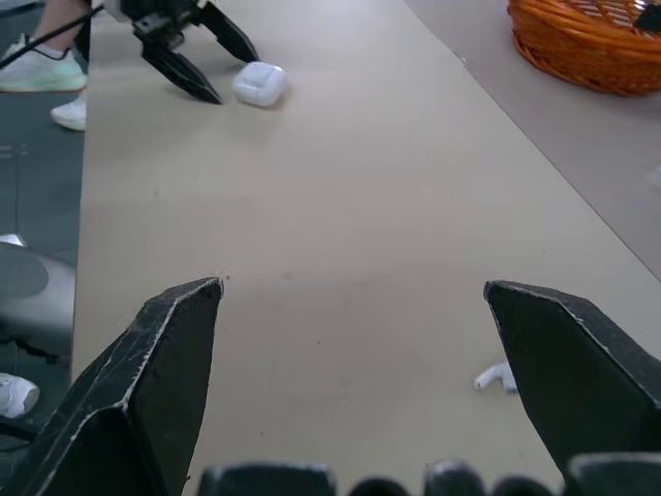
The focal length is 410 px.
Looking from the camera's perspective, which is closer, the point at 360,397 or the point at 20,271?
the point at 360,397

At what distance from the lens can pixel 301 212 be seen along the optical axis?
0.285 m

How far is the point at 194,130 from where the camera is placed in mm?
329

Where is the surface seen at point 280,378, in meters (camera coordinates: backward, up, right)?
(-0.211, -0.068, -0.028)

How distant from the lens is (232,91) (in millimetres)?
357

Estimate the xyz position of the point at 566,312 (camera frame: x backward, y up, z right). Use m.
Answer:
(-0.073, -0.012, 0.043)

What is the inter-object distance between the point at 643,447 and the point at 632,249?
0.288 m

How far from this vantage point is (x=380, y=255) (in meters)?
0.268

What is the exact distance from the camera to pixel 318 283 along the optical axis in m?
0.250

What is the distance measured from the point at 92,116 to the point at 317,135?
0.607 ft

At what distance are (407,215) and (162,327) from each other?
0.240 m

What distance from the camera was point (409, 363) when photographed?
22.3cm

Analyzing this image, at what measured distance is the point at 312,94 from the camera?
0.371 meters

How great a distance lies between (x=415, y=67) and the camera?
420 mm

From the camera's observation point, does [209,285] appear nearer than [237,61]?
Yes

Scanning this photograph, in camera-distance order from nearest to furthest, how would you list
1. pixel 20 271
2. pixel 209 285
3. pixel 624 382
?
pixel 624 382, pixel 209 285, pixel 20 271

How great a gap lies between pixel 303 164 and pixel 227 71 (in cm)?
14.4

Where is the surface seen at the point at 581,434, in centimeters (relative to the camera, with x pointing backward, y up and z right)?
(-7.0, -3.2, 4.3)

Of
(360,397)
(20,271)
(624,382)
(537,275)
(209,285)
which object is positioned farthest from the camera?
(20,271)

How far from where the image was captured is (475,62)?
438 millimetres

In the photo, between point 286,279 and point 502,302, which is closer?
point 502,302

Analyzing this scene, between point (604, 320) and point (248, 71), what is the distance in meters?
0.360

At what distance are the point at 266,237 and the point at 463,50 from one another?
13.55 inches
